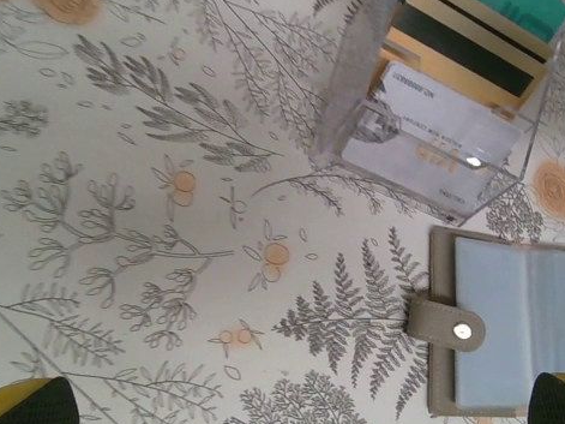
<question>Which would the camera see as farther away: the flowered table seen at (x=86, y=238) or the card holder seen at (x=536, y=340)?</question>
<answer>card holder</answer>
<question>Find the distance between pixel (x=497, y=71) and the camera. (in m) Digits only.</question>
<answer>0.247</answer>
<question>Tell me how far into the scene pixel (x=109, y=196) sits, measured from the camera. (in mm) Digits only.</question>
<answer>215</answer>
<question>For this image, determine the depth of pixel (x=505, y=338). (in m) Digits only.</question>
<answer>0.264</answer>
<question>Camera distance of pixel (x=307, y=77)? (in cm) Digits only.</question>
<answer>26.6</answer>
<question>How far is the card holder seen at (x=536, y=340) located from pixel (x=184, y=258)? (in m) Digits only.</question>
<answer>0.212</answer>
